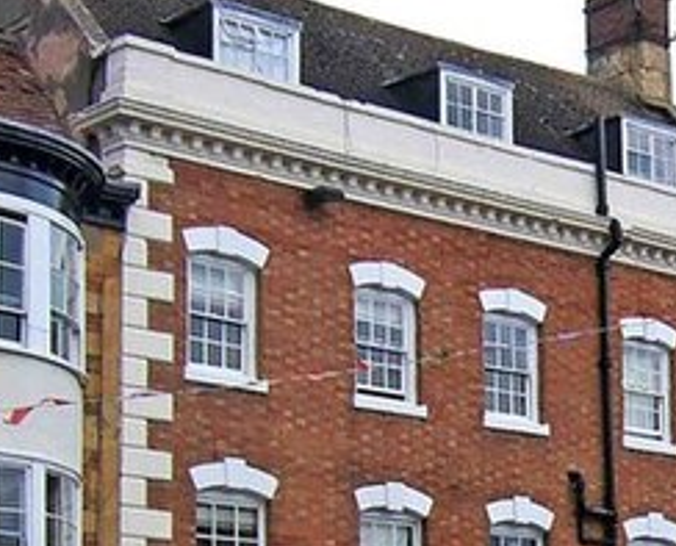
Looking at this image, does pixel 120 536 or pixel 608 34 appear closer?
pixel 120 536

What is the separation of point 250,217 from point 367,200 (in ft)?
5.69

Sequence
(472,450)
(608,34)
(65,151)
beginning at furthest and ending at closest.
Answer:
(608,34), (472,450), (65,151)

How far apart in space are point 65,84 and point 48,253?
11.7 ft

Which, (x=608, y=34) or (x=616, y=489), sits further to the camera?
(x=608, y=34)

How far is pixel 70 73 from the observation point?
2745cm

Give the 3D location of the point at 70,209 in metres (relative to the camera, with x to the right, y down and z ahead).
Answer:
(-2.70, -0.64, 25.17)

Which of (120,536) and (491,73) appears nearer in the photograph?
(120,536)

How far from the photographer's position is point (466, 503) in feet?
94.1

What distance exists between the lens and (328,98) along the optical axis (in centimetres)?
2808

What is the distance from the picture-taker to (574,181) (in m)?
30.7

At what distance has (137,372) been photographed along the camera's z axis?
25791 mm

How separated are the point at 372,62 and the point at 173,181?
5679 mm

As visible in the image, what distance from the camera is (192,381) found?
86.3ft

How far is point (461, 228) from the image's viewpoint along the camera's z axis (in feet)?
95.9

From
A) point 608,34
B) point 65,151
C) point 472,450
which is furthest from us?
point 608,34

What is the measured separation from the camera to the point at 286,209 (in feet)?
90.4

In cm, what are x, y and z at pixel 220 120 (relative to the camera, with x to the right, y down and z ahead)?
(-127, -165, 2681)

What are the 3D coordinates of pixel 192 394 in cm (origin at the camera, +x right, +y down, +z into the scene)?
(-155, 131, 2632)

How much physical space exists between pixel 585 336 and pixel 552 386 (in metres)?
0.85

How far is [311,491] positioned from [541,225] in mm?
5000

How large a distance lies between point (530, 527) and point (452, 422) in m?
1.78

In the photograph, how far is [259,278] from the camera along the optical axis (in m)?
27.2
